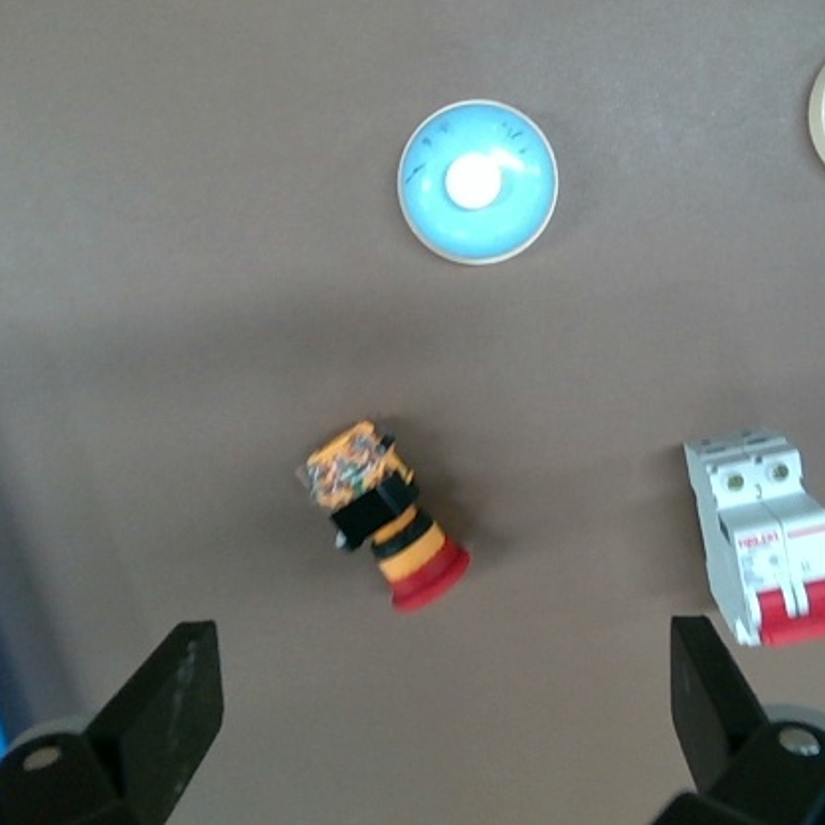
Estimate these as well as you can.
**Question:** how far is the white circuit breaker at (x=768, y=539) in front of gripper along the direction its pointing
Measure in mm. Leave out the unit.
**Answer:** 110

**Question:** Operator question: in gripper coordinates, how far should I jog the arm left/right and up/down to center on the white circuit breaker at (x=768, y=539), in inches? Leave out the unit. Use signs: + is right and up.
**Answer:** [4.4, -0.8]

